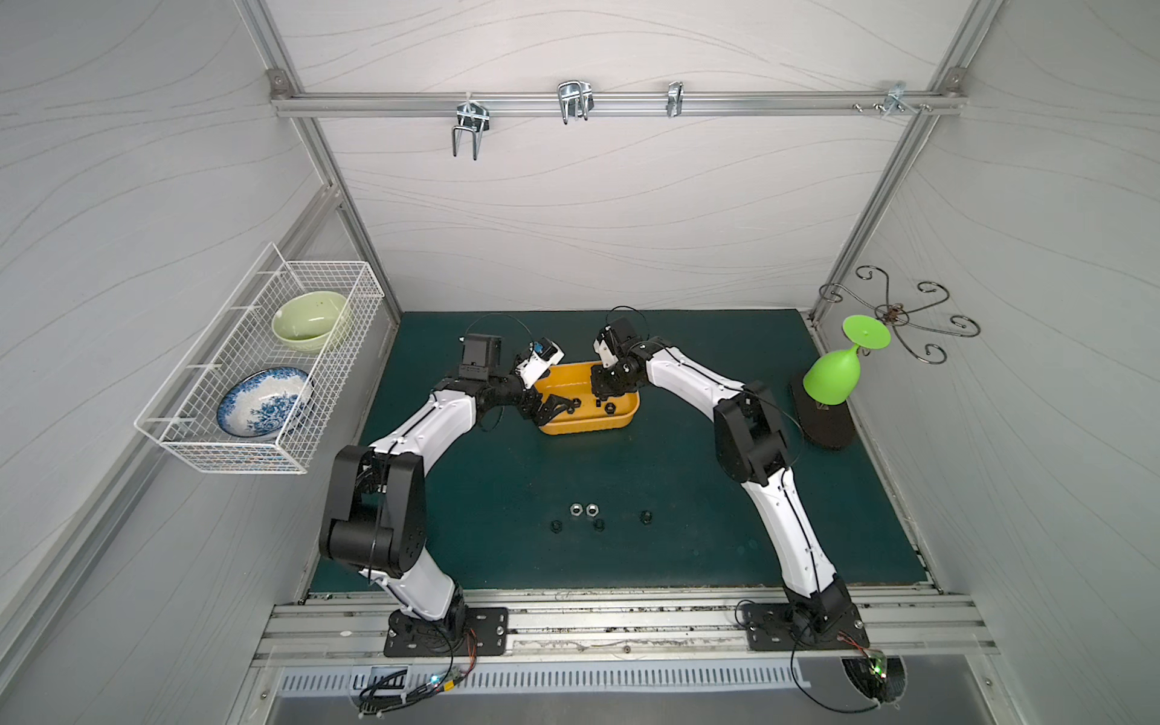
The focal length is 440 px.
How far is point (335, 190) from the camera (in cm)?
94.2
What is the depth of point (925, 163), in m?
0.89
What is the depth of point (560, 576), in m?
0.81
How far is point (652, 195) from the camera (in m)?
0.98
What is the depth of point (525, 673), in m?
0.72
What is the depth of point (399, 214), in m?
1.02
